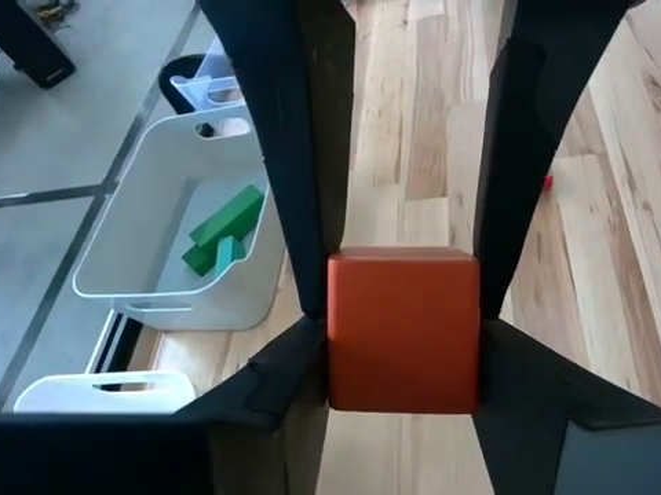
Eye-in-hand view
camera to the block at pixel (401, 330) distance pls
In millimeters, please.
Approx. 89mm

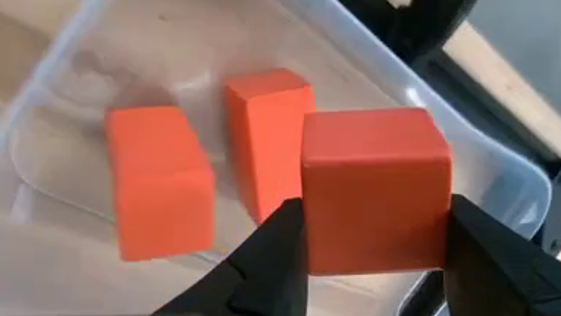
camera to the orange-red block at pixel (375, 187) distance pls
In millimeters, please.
Approx. 93mm

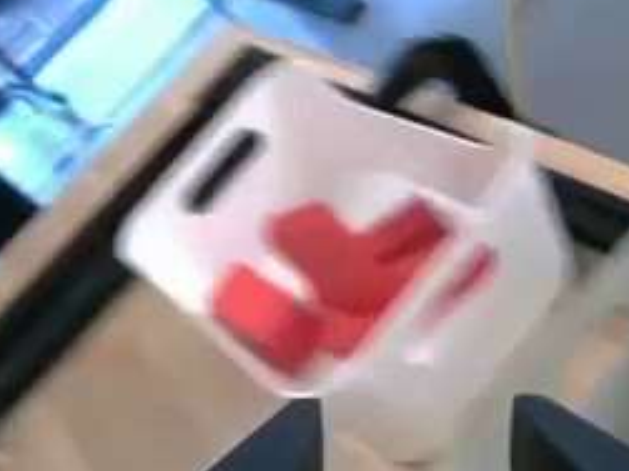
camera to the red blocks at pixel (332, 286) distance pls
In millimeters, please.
Approx. 379mm

